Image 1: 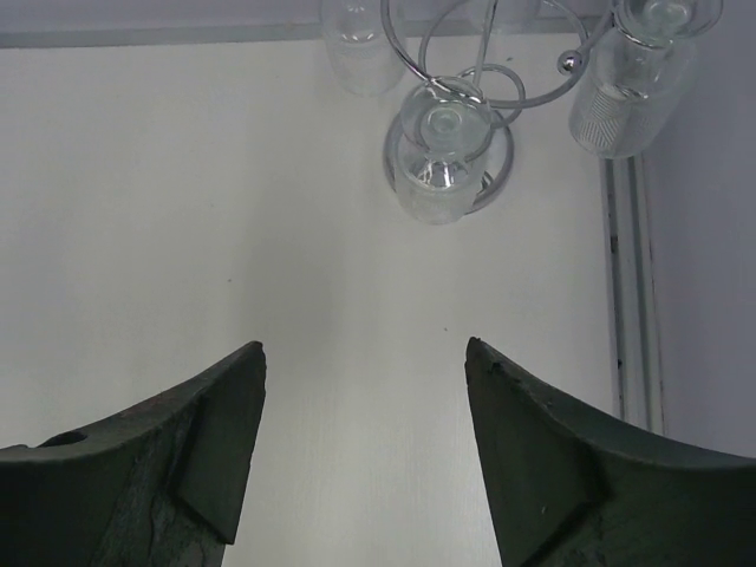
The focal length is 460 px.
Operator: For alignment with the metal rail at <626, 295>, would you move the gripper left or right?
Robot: right
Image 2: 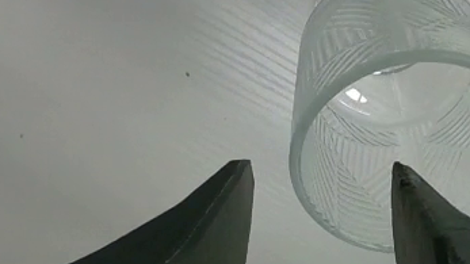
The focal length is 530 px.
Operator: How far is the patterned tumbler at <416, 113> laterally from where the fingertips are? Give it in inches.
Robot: right: 1.9 in
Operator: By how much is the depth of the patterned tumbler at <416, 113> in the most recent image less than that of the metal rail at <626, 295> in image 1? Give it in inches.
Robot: 8.9 in
